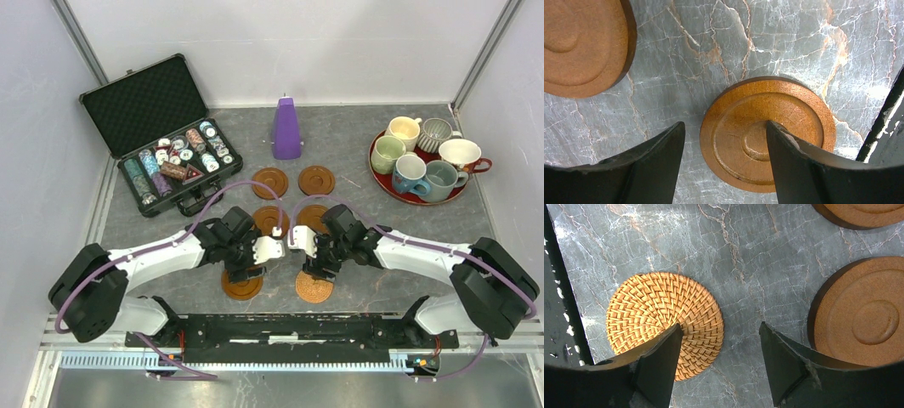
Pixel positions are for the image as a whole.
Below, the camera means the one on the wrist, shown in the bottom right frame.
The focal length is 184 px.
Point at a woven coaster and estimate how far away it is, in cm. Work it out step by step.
Position in the image: (654, 301)
Opposite edges: (611, 298), (721, 346)
Span in pixels = sqrt((721 - 611)^2 + (346 - 298)^2) = 120 px
True span ≈ 10.1 cm
Depth = focal length * true span / span in pixels = 184 * 10.1 / 120 = 15.5 cm
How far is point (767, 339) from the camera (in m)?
0.125
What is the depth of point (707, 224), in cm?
14.4
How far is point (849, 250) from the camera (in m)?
0.151
